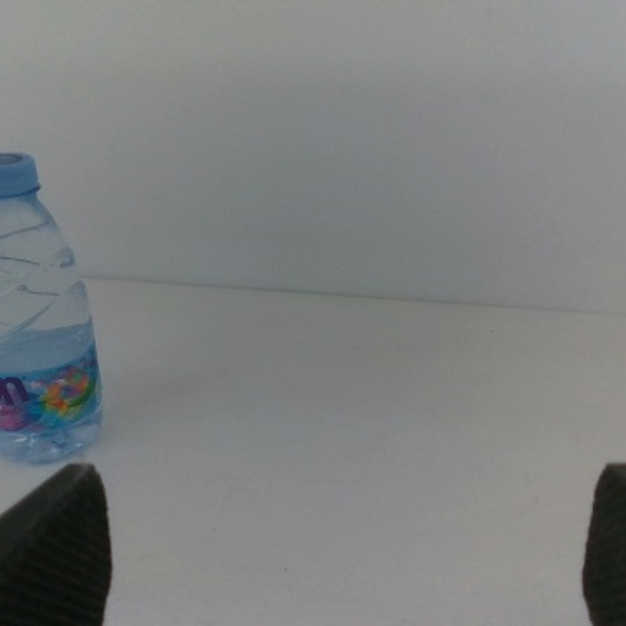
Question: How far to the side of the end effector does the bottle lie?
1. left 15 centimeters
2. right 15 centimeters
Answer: 1

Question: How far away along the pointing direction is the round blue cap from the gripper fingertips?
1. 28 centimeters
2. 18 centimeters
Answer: 1

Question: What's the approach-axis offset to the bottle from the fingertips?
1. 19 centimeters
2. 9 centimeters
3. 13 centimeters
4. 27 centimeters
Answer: 4

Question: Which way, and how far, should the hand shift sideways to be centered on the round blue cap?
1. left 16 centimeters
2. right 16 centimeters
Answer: 1

